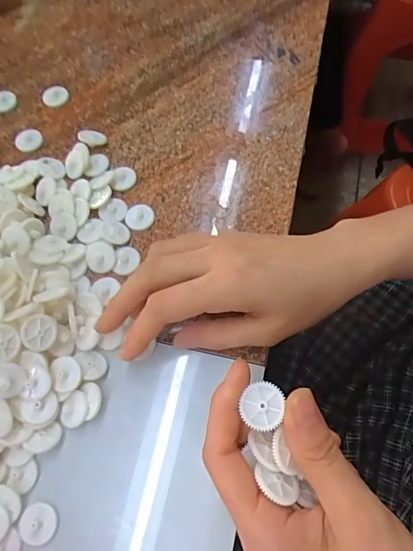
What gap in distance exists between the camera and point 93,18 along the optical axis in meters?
0.404

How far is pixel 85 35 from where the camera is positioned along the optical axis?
39.5 cm

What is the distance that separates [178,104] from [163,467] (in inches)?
11.34

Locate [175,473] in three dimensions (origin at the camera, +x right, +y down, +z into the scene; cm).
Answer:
(-1.9, 11.9, 24.5)

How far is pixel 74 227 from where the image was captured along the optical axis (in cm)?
30.2

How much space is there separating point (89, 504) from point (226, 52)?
1.244 ft

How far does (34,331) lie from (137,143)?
0.586 ft

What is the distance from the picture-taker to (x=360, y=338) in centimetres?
35.8

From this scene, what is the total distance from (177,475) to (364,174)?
1168 millimetres

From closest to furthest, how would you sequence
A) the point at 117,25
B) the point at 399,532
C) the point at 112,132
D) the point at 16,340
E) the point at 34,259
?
the point at 399,532 → the point at 16,340 → the point at 34,259 → the point at 112,132 → the point at 117,25

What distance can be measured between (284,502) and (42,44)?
431 millimetres

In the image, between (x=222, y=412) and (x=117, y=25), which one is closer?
(x=222, y=412)

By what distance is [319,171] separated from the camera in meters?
1.148

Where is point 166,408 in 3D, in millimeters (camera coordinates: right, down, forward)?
(-25, 84, 258)

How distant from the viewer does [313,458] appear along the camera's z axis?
0.585 ft

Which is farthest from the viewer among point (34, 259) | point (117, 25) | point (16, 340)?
point (117, 25)

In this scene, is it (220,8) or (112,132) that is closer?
(112,132)

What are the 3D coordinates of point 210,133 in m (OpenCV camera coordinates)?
(0.003, -0.120, 0.341)

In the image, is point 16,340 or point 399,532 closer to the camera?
point 399,532

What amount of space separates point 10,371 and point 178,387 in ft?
0.329

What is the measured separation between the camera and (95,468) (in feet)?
0.801

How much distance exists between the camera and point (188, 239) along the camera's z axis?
0.253 m

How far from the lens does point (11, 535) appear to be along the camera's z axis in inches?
8.88
